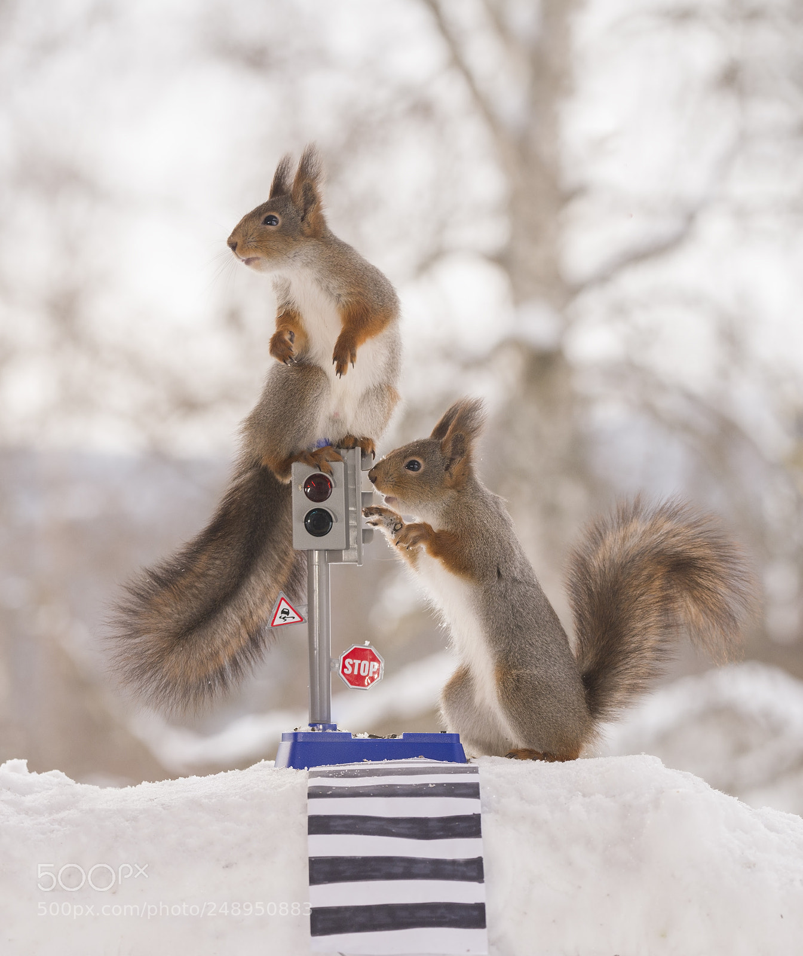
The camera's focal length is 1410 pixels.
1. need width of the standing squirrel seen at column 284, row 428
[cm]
7.5
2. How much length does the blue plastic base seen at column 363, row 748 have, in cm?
9.9
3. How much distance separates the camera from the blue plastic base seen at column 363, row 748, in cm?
76.9
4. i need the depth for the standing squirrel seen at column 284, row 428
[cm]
80.7
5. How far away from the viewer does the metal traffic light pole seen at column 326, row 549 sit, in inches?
31.6
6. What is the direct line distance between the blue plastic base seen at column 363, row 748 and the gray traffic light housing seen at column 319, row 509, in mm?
135
